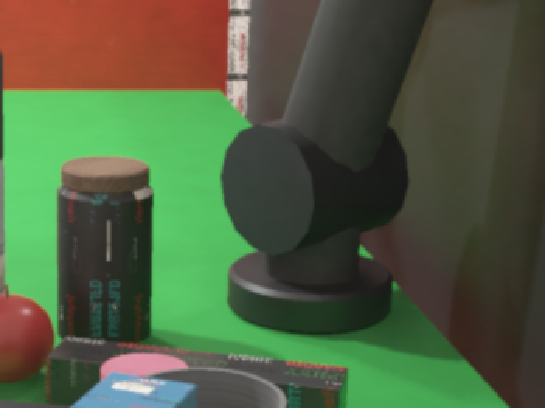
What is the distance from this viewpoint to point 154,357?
0.944 metres

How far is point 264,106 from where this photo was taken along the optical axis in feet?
6.821

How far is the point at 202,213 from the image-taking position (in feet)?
4.880

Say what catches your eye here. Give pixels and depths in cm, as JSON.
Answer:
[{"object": "jar", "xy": [104, 248], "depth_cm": 105.5}]

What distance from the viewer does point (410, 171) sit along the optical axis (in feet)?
4.537

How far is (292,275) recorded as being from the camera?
3.800 ft

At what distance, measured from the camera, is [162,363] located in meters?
0.933

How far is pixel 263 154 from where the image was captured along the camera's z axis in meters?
1.130

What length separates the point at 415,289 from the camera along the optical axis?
54.11 inches
